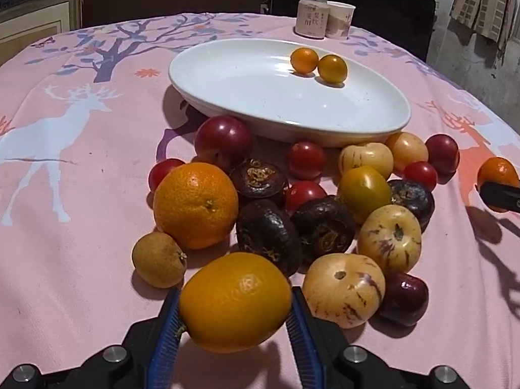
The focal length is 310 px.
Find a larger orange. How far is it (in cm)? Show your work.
Pixel: (196, 205)
Edges: (185, 163), (206, 247)
Size in the image = √((206 − 185)² + (247 − 163)²) = 87 px
True size ≈ 4.6 cm
Depth = focal length × true size ÷ size in the image = 310 × 4.6 ÷ 87 = 16.4 cm
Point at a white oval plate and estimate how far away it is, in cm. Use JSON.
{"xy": [239, 87], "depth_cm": 31.6}
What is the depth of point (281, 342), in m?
0.140
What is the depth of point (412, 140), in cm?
23.5
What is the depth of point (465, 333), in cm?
13.5
